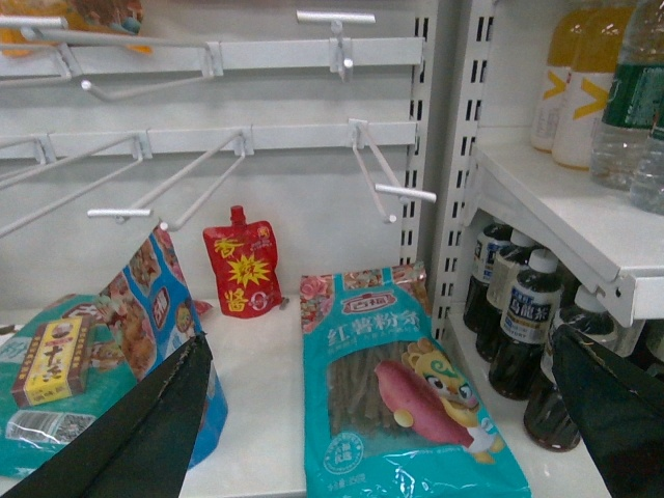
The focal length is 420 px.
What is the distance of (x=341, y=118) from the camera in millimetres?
552

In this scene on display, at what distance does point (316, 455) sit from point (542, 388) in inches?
10.45

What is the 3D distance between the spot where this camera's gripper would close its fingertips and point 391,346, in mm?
413

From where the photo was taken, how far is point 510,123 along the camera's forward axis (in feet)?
1.882

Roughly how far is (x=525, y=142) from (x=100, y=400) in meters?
0.617

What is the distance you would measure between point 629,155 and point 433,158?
273 mm

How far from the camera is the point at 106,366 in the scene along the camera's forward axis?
46.8 centimetres

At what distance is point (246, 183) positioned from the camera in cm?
58.9

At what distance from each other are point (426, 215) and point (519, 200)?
0.778 feet

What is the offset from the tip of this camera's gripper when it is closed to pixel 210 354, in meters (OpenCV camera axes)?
(-0.042, 0.001, 0.005)

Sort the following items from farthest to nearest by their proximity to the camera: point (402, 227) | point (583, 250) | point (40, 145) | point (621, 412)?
point (402, 227)
point (40, 145)
point (583, 250)
point (621, 412)

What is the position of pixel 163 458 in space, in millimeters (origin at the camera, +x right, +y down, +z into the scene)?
(-33, 37, 76)

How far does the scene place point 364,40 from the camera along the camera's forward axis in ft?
1.595

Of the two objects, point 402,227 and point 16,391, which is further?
point 402,227

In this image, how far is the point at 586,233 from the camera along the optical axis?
33.1 cm

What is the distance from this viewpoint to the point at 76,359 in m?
0.446

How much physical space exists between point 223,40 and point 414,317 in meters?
0.417

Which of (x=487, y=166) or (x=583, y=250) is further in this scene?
(x=487, y=166)

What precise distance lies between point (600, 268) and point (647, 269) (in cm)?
2.9

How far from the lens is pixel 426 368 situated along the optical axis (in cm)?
47.7

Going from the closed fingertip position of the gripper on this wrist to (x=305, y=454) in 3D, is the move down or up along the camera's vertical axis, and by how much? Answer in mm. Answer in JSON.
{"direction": "down", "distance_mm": 171}

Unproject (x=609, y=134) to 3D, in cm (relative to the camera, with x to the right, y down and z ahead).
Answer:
(26.5, -12.4, 40.4)

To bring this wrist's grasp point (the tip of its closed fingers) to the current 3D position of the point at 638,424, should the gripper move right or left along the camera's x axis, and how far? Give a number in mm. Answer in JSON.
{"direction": "right", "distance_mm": 46}

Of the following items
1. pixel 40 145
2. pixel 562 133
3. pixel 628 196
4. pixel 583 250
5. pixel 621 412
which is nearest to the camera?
pixel 621 412

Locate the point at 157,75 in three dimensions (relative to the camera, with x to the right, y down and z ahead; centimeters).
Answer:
(-22.4, -22.6, 50.2)

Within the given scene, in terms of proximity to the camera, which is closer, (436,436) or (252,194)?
(436,436)

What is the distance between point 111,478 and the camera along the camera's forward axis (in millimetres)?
62
